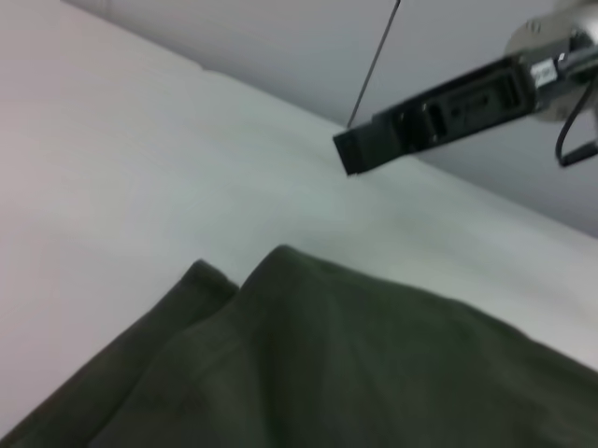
depth at the spot at pixel (532, 224) (centimetres):
63.5
depth reading for the spot at pixel (272, 212) (centimetres):
44.0
Distance (the spot at pixel (163, 136), the spot at pixel (533, 290)) (centimetres):
34.3
